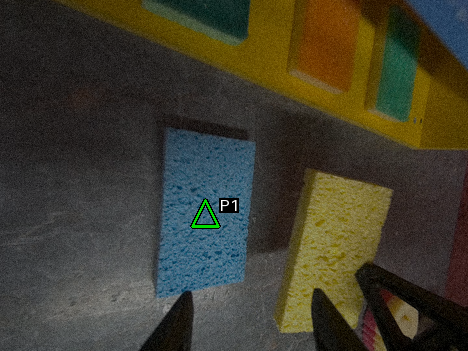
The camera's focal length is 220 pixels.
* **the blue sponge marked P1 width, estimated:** 3.0 inches
